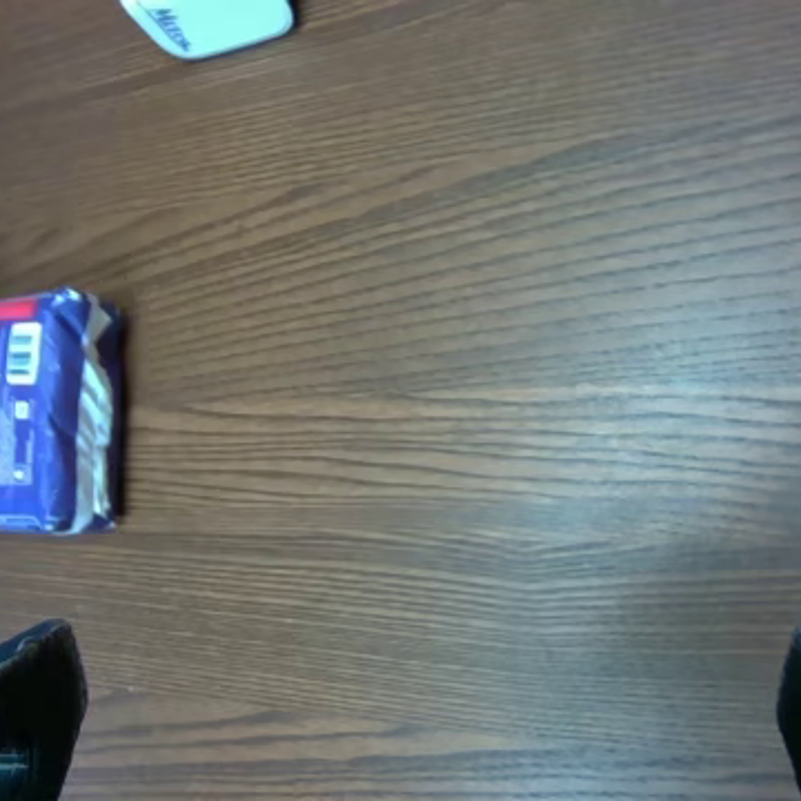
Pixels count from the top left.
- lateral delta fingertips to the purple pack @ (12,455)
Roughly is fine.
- 22 centimeters to the left, more or less.
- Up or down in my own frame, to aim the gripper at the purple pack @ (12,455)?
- Move the gripper down.
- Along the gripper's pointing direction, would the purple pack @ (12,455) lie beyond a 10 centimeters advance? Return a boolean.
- true
